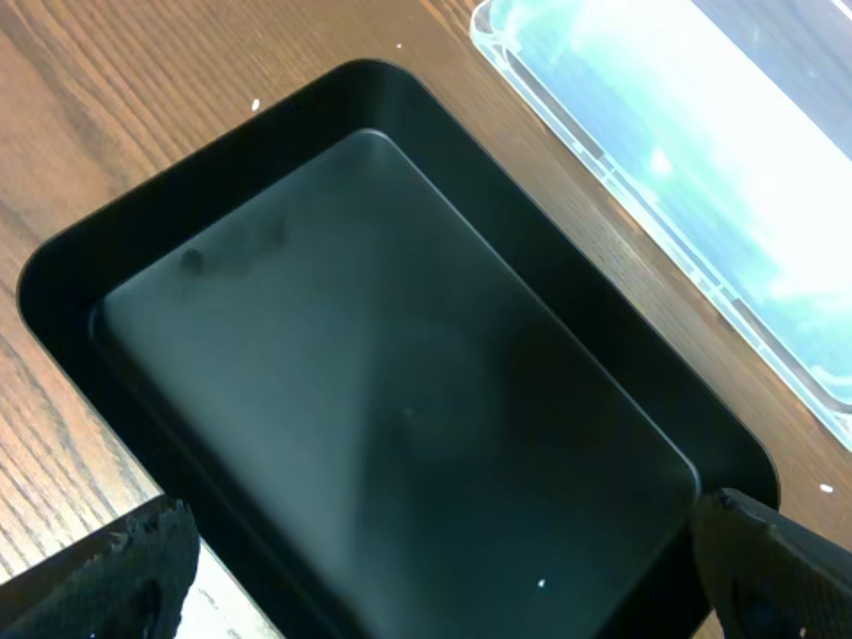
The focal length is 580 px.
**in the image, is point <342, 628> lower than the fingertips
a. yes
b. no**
a

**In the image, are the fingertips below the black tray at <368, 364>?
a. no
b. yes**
b

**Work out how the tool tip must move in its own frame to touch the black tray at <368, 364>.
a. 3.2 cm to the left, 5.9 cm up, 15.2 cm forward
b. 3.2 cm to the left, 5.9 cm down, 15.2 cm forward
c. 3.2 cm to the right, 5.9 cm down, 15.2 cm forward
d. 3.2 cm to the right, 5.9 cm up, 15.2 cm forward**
b

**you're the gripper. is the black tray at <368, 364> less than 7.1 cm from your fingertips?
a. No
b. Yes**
a

